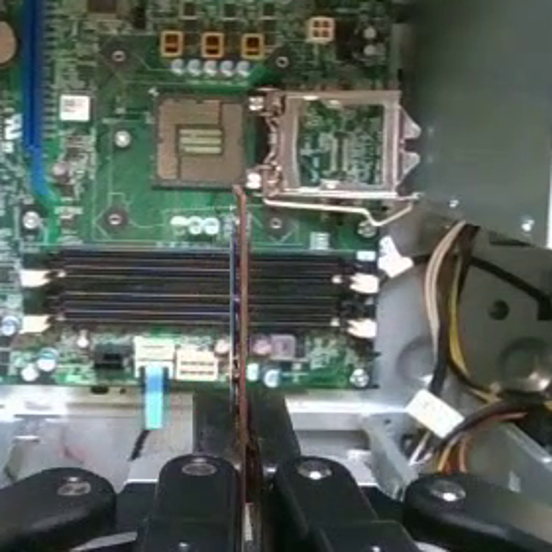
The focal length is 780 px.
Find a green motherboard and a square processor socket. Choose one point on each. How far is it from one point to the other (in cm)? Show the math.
Green motherboard: at (50, 169), depth ≈ 36.1 cm
Square processor socket: at (197, 126), depth ≈ 36.0 cm
Gap across the image ≈ 7.1 cm
Depth gap = 36.1 − 36.0 = 0.1 cm
Total distance = √(gap across the image² + depth gap²) = √(7.1² + 0.1²) = 7.1 cm
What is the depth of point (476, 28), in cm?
27.9
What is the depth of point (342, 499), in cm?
10.8
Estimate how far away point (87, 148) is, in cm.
36.1
